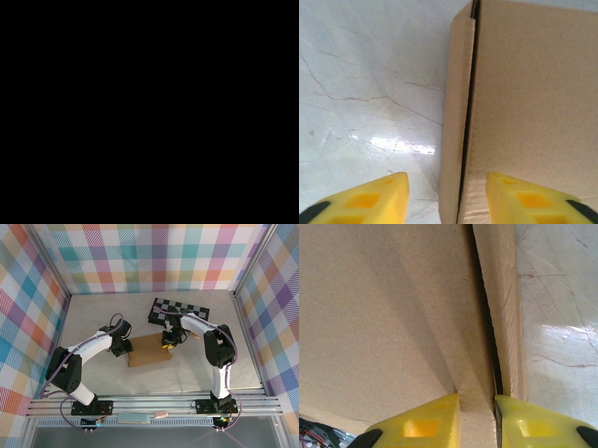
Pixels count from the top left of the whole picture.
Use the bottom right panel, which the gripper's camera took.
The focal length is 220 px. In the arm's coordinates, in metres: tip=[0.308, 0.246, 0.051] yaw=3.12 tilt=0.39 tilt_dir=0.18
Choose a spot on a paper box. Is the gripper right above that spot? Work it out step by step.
Paper box: at (383, 300)
Going straight down, the gripper lands at: (488, 384)
Offset right in the image ≈ -0.062 m
Offset up in the image ≈ 0.031 m
Image right, in the arm's axes = (cos(yaw), sin(yaw)) = (cos(3.12), sin(3.12)) = (-1.000, 0.022)
Image up, in the arm's axes = (-sin(yaw), cos(yaw)) = (-0.022, -1.000)
Move = offset right × image right + offset up × image up = -0.062 × (-1.000, 0.022) + 0.031 × (-0.022, -1.000) = (0.061, -0.032) m
Target = tip + move = (0.308, 0.246) + (0.061, -0.032) = (0.369, 0.214) m
Length of the move = √(0.061² + (-0.032)²) = 0.069 m
Lined up (within 0.02 m)? 0.069 ≥ 0.02, so no
